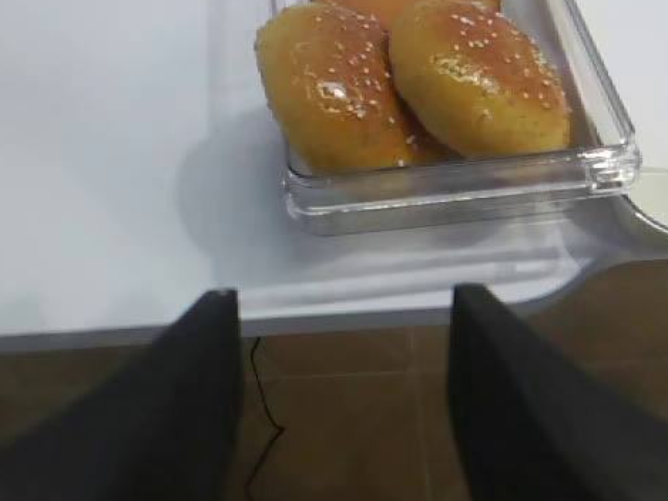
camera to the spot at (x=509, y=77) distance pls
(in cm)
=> 24.6
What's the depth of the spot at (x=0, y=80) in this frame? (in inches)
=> 13.6
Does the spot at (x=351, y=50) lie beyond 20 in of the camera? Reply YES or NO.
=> NO.
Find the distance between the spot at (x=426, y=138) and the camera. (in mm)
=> 263
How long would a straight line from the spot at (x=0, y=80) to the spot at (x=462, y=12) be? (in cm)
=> 23.2
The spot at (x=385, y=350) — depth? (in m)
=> 1.119
